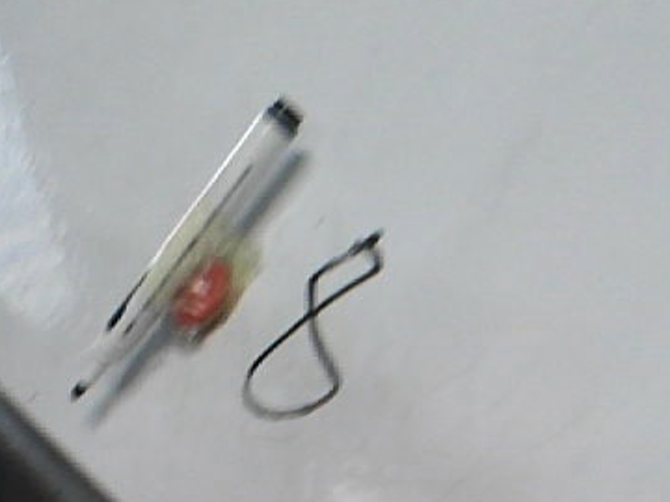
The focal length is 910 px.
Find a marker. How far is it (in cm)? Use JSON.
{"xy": [246, 173], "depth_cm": 36.5}
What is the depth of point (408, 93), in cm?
32.7
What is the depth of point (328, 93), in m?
0.354
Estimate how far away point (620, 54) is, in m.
0.277
